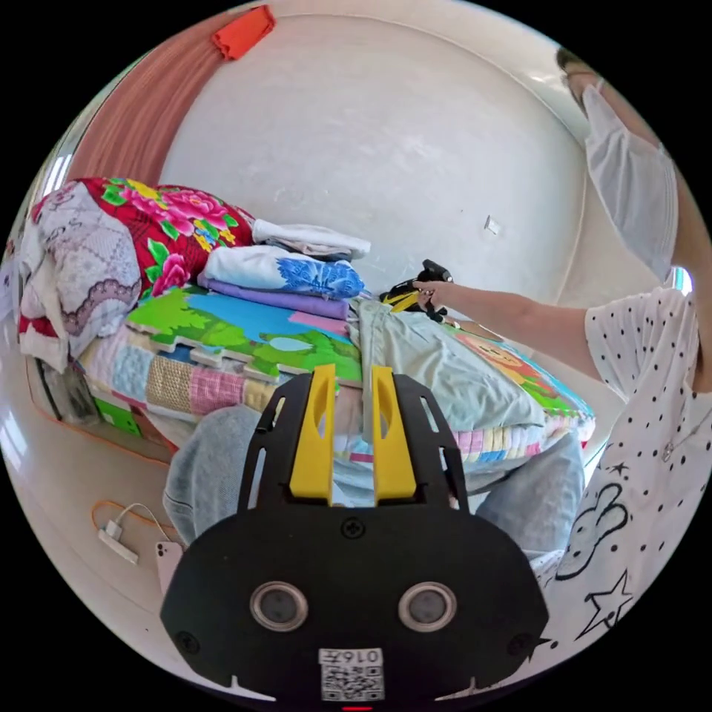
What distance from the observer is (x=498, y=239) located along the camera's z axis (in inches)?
50.33

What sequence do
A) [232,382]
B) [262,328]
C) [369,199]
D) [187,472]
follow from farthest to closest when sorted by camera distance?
1. [369,199]
2. [262,328]
3. [232,382]
4. [187,472]

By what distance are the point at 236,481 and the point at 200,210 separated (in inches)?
40.68

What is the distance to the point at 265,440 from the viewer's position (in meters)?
0.07

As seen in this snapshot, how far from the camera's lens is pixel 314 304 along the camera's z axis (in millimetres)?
574

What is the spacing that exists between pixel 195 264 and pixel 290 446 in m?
0.66

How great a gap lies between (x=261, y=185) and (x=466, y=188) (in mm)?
1405

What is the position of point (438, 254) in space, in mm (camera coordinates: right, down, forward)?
(579, -776, 1318)

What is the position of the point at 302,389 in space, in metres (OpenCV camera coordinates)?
(-0.027, 0.013, 0.100)

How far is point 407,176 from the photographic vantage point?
102.5 centimetres

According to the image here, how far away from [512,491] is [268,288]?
86.9cm

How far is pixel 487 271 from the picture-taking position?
140.8 cm

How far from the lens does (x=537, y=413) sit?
40.1 cm

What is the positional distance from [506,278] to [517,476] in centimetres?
168.1

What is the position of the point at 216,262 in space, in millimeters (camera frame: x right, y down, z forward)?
(-367, -262, 438)

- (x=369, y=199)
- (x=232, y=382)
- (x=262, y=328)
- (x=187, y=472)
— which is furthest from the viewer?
(x=369, y=199)

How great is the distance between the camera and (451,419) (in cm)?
35.0

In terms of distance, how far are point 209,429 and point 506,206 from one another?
212.8 cm

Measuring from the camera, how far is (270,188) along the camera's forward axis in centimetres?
97.2

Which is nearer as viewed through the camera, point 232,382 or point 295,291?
point 232,382

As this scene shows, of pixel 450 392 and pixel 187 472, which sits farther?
pixel 450 392

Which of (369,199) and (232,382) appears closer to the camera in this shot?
(232,382)

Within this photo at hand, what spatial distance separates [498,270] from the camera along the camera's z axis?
4.619 ft
